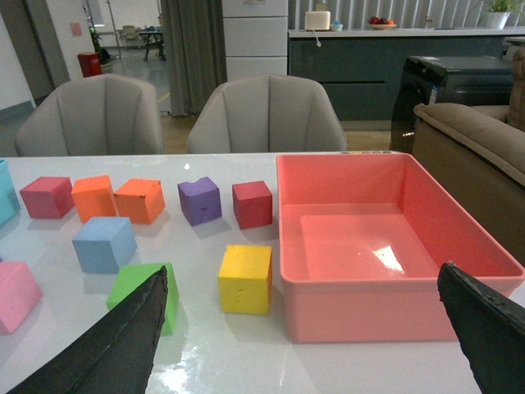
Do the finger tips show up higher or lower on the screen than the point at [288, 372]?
higher
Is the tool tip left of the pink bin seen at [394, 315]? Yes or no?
yes
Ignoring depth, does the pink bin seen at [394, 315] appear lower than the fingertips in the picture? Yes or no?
yes
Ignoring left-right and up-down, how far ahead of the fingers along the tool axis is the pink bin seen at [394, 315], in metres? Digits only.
0.162
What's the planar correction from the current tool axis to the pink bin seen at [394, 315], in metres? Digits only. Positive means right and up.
(0.131, -0.208)
